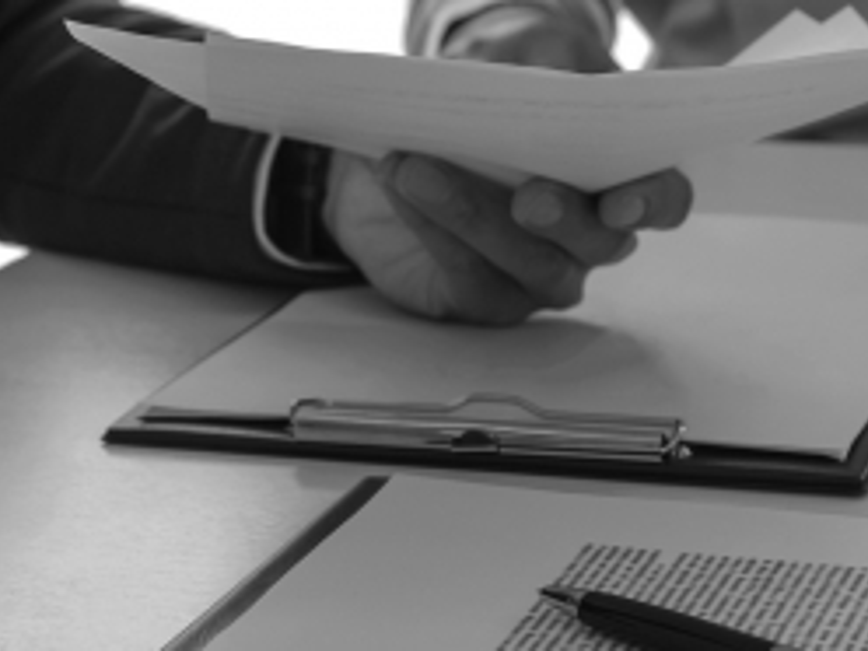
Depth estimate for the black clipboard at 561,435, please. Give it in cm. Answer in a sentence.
The black clipboard at 561,435 has a depth from the camera of 108.3 centimeters.
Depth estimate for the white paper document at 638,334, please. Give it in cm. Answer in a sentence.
The white paper document at 638,334 has a depth from the camera of 122.7 centimeters.
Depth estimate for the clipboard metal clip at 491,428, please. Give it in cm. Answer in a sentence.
The clipboard metal clip at 491,428 has a depth from the camera of 109.1 centimeters.
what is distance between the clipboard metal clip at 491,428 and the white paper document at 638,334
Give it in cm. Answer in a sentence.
The white paper document at 638,334 lies at a distance from the clipboard metal clip at 491,428 of about 14.8 centimeters.
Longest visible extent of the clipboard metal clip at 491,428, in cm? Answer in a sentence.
The estimate for the length of the clipboard metal clip at 491,428 is 11.4 centimeters.
